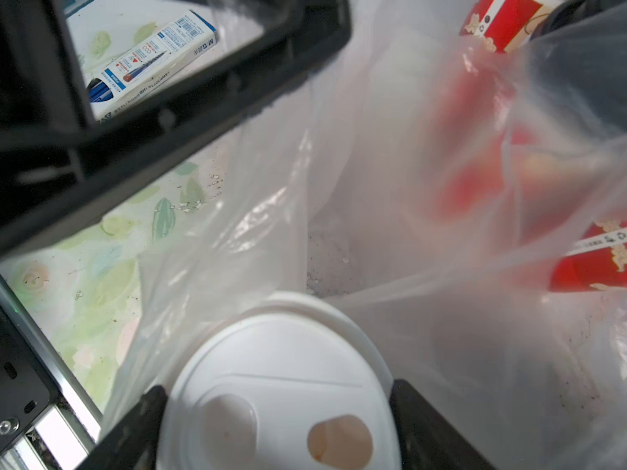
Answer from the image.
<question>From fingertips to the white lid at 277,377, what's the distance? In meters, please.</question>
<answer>0.021 m.</answer>
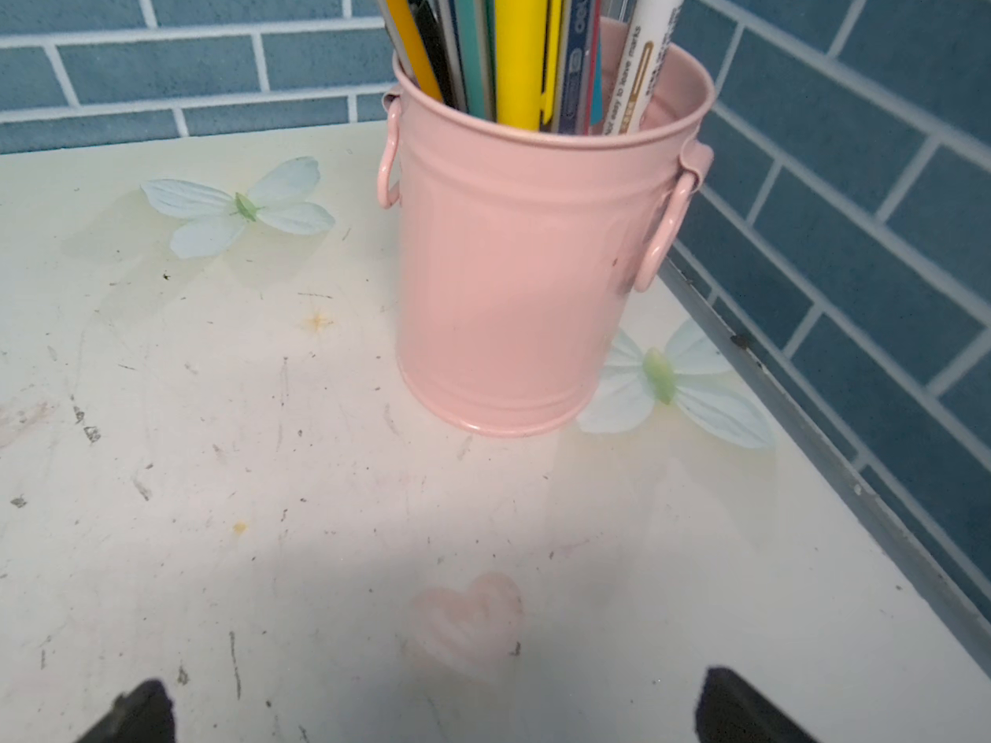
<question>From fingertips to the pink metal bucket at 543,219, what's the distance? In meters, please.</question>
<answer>0.115 m.</answer>
